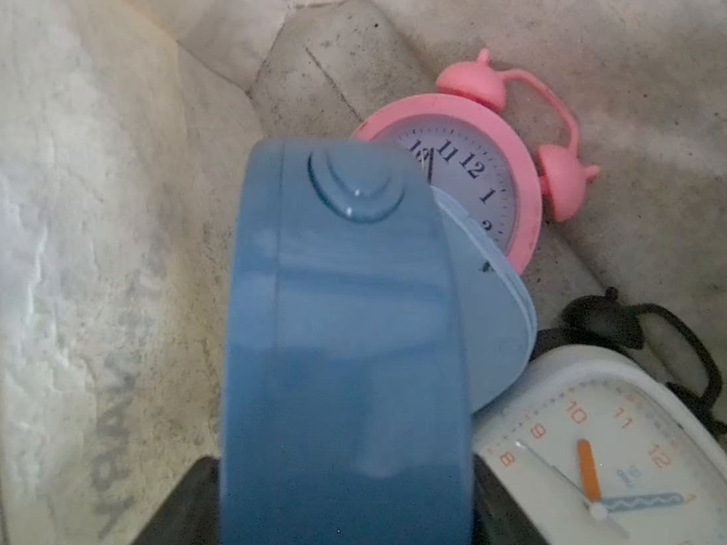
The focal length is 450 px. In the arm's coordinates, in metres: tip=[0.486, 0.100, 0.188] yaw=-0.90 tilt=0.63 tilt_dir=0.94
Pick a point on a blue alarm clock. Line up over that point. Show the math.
Blue alarm clock: at (333, 379)
Spot straight below the gripper: (339, 477)
Offset right in the image ≈ 0.004 m
Offset up in the image ≈ 0.025 m
Image right, in the arm's axes = (cos(yaw), sin(yaw)) = (cos(-0.90), sin(-0.90)) = (0.622, -0.783)
Image up, in the arm's axes = (-sin(yaw), cos(yaw)) = (0.783, 0.622)
Move = offset right × image right + offset up × image up = 0.004 × (0.622, -0.783) + 0.025 × (0.783, 0.622) = (0.022, 0.012) m
New position = tip + move = (0.486, 0.100) + (0.022, 0.012) = (0.508, 0.112) m
Length of the move = √(0.022² + 0.012²) = 0.025 m
Lined up already (within 0.02 m)? 0.025 ≥ 0.02, so no
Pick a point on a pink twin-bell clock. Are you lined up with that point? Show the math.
Pink twin-bell clock: at (465, 170)
Spot straight below the gripper: (339, 477)
Offset right in the image ≈ 0.039 m
Offset up in the image ≈ 0.092 m
Image right, in the arm's axes = (cos(yaw), sin(yaw)) = (cos(-0.90), sin(-0.90)) = (0.622, -0.783)
Image up, in the arm's axes = (-sin(yaw), cos(yaw)) = (0.783, 0.622)
Move = offset right × image right + offset up × image up = 0.039 × (0.622, -0.783) + 0.092 × (0.783, 0.622) = (0.096, 0.027) m
New position = tip + move = (0.486, 0.100) + (0.096, 0.027) = (0.582, 0.127) m
Length of the move = √(0.096² + 0.027²) = 0.100 m
Lined up (within 0.02 m)? 0.100 ≥ 0.02, so no
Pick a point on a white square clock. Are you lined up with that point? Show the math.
White square clock: at (630, 489)
Spot straight below the gripper: (339, 477)
Offset right in the image ≈ 0.091 m
Offset up in the image ≈ -0.030 m
Image right, in the arm's axes = (cos(yaw), sin(yaw)) = (cos(-0.90), sin(-0.90)) = (0.622, -0.783)
Image up, in the arm's axes = (-sin(yaw), cos(yaw)) = (0.783, 0.622)
Move = offset right × image right + offset up × image up = 0.091 × (0.622, -0.783) + (-0.030) × (0.783, 0.622) = (0.033, -0.090) m
New position = tip + move = (0.486, 0.100) + (0.033, -0.090) = (0.519, 0.010) m
Length of the move = √(0.033² + (-0.090)²) = 0.096 m
Lined up (within 0.02 m)? 0.096 ≥ 0.02, so no
